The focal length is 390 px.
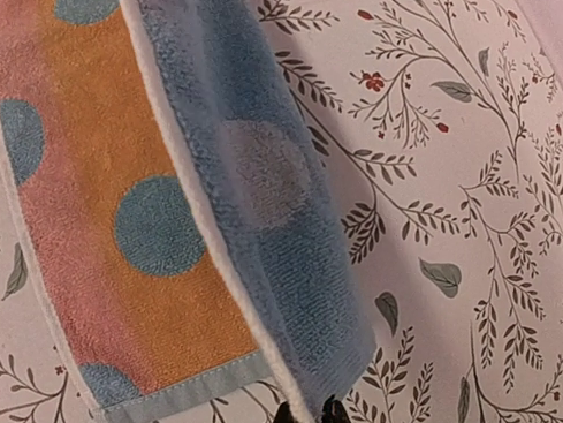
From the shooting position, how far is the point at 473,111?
22.6 cm

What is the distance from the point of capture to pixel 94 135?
0.559 feet

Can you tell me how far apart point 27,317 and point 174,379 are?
0.246 feet

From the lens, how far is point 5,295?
150mm

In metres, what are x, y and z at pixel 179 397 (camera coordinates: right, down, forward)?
(-0.048, 0.084, 0.162)

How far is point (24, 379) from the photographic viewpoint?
14.6 centimetres

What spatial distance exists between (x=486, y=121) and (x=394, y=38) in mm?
81

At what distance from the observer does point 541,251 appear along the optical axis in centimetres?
22.5

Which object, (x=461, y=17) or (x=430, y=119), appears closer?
(x=430, y=119)

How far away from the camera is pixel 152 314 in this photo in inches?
6.53

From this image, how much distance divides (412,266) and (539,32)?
9.83 inches

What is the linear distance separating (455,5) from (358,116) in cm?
13.5

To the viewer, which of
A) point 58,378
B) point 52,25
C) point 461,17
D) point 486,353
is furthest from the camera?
point 461,17

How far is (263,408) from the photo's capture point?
0.558 feet

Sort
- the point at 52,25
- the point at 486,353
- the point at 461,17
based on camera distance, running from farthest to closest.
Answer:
1. the point at 461,17
2. the point at 486,353
3. the point at 52,25

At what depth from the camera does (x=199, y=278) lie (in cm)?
17.0

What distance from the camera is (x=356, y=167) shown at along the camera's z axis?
0.654 feet

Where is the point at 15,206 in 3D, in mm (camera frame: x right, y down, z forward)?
(-126, -2, 157)

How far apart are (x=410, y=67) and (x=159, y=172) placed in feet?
0.516

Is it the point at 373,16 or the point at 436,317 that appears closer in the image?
the point at 436,317

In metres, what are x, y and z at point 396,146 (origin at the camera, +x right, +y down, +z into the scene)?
(0.063, -0.036, 0.208)

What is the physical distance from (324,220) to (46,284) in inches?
5.14
